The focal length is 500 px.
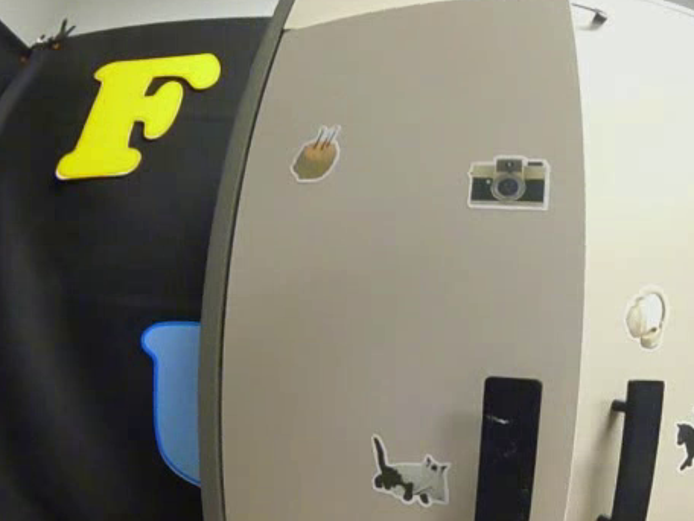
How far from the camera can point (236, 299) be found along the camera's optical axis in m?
0.376

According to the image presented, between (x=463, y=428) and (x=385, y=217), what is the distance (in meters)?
0.165

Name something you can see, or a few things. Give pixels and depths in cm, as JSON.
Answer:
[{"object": "black handle", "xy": [506, 485], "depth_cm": 24.0}]

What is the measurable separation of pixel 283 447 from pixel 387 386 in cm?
10.0

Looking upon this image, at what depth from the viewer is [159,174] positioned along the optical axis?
857 millimetres

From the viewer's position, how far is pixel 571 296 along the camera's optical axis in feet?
0.839

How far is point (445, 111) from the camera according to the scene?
1.072 ft

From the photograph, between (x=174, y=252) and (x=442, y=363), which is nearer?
(x=442, y=363)

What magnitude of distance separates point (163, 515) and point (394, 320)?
71.5 cm

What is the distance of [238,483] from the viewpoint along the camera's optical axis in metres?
0.343

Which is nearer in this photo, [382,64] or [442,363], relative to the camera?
[442,363]

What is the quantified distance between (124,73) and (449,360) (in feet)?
3.261

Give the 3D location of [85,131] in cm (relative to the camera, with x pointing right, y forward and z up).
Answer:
(-53.3, 86.0, 32.0)

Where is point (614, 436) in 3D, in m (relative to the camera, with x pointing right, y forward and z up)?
(0.166, 0.251, -0.121)

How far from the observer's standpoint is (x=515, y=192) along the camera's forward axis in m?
0.287

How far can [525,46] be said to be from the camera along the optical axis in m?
0.308

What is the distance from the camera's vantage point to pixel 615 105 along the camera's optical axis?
1.016ft

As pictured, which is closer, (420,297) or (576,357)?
(576,357)
